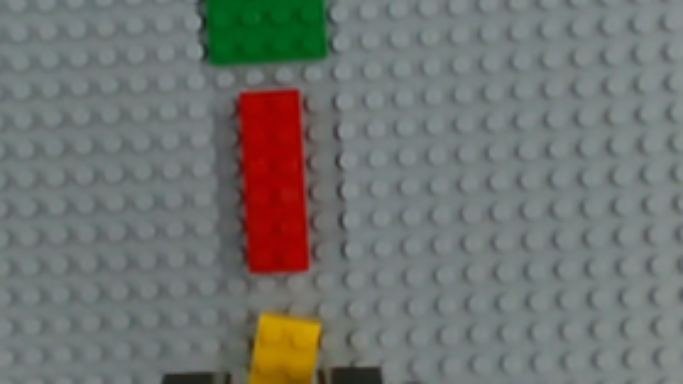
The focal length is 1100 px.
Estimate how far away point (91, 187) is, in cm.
29.8
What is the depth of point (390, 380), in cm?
29.1
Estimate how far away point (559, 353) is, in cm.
29.0
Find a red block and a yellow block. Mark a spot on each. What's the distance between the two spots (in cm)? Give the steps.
Red block: pixel (265, 106), depth: about 28.8 cm
Yellow block: pixel (287, 333), depth: about 27.7 cm
Offset in the image plane: about 5.7 cm
Depth offset = 28.8 - 27.7 = 1.1 cm
Straight-line distance = sqrt(offset in the image plane^2 + depth offset^2) = sqrt(5.7^2 + 1.1^2) = 5.8 cm
